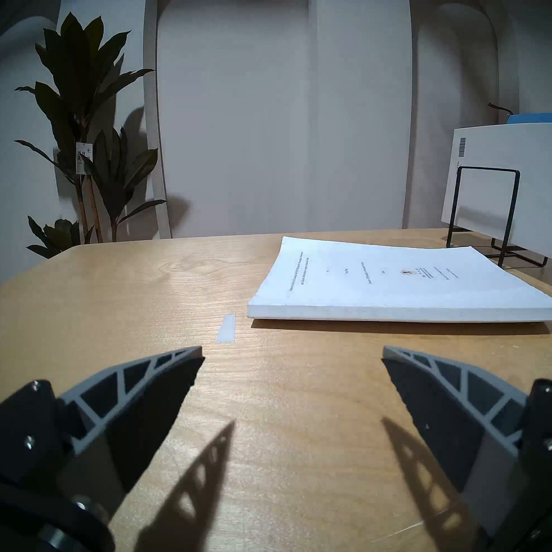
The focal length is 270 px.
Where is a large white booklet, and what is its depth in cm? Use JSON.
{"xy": [317, 280], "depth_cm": 29.6}
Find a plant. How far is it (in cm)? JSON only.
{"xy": [59, 236], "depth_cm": 93.1}
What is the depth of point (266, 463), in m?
0.122
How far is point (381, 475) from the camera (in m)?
0.115
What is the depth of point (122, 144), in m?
1.054
